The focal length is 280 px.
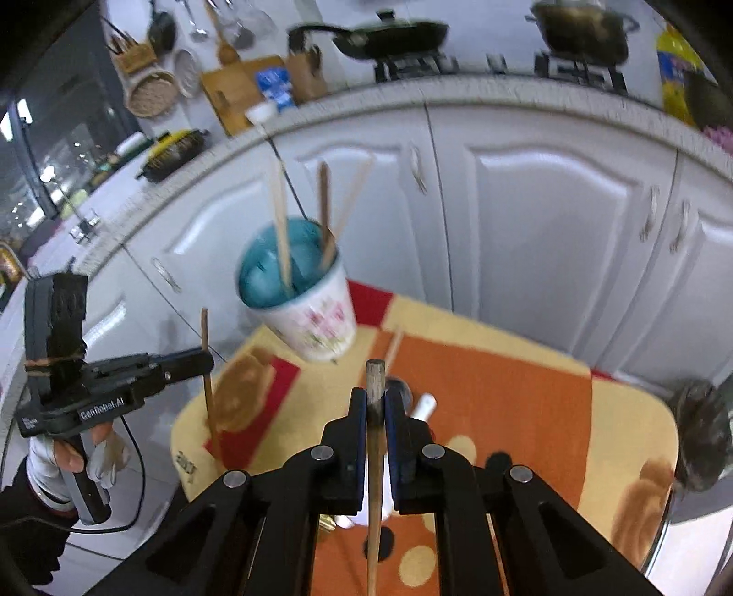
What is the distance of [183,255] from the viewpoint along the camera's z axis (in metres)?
0.541

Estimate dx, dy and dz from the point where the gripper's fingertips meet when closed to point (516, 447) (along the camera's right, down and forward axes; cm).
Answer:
(13.6, 7.7, 9.0)

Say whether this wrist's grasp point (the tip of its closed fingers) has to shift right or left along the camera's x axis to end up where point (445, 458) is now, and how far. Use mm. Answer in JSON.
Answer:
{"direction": "right", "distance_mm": 21}

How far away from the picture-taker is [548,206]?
0.391m

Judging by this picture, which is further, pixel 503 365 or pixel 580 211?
pixel 580 211

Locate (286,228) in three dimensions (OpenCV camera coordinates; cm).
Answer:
(-9.8, -11.5, 31.2)

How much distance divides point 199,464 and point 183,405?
458 mm

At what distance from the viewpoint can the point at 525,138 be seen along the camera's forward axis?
32.5cm

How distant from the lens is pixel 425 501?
66mm

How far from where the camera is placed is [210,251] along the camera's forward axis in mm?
598

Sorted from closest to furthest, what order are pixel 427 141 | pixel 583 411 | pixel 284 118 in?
pixel 583 411 < pixel 427 141 < pixel 284 118

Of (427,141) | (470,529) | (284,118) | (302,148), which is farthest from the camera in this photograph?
(302,148)

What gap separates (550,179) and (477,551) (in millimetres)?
507

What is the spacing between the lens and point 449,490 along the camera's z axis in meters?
0.061

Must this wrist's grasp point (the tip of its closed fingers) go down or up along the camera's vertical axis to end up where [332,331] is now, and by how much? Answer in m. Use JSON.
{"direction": "up", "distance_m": 0.030}

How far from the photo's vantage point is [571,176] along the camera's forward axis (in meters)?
0.322

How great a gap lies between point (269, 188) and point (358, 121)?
13.01 inches

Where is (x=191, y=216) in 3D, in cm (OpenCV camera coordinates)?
(-41.0, -25.2, 52.4)

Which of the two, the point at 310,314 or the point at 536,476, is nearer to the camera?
the point at 536,476

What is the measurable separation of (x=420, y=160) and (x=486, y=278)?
30.5 cm

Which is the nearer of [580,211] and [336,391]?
[336,391]

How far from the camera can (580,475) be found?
0.585ft

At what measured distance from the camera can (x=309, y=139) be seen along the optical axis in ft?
1.817

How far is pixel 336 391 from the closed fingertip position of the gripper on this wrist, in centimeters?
19.2

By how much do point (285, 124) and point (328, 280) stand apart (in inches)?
20.68

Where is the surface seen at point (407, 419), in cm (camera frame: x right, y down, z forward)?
(1.4, 3.4, 9.7)

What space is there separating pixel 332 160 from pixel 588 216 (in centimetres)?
55.4
